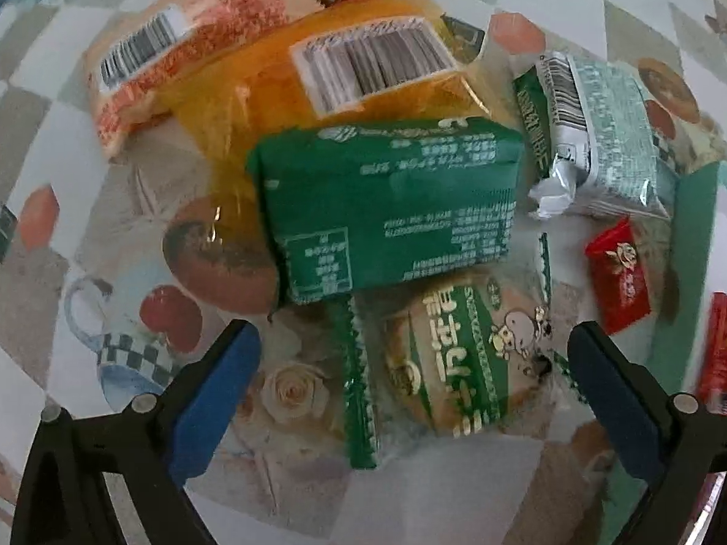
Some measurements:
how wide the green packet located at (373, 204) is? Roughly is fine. 4 centimeters
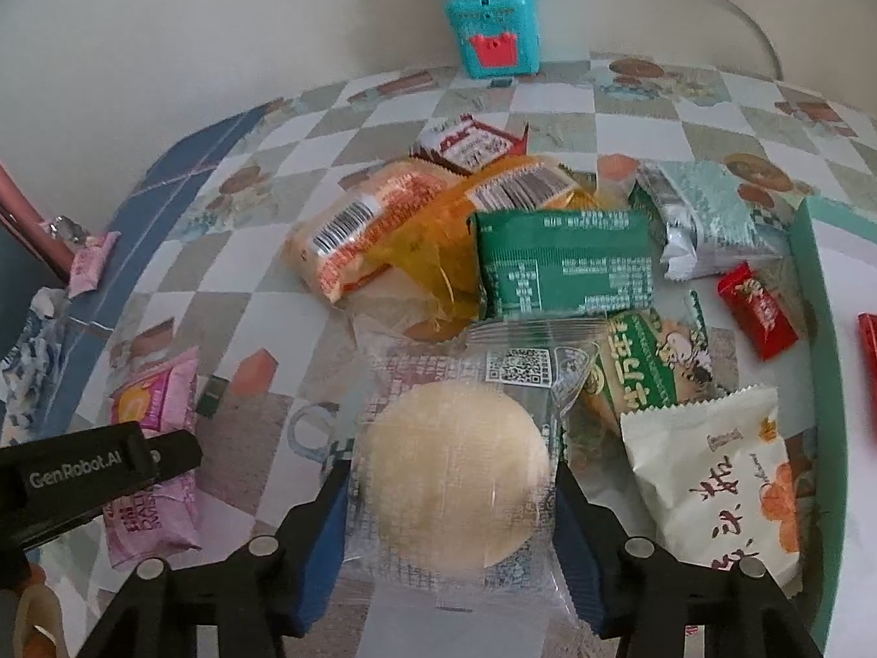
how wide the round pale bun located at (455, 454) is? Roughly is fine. 5 centimeters
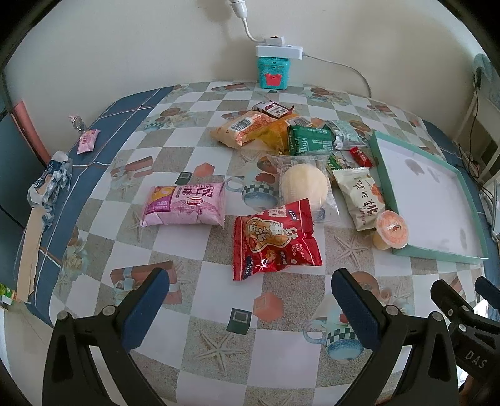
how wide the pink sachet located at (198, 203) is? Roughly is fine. 4 centimeters
